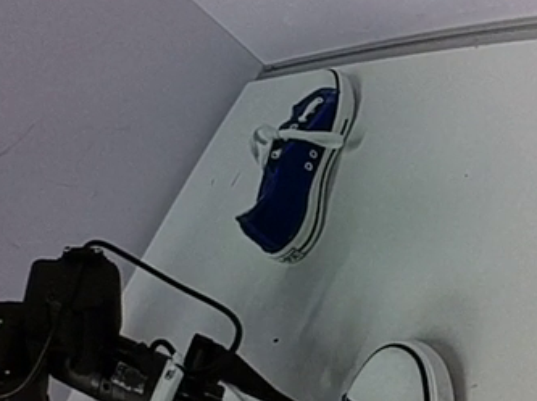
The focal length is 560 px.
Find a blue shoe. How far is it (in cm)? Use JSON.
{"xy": [297, 155], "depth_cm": 56.8}
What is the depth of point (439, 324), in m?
0.406
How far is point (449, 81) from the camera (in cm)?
55.3
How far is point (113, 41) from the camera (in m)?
0.788
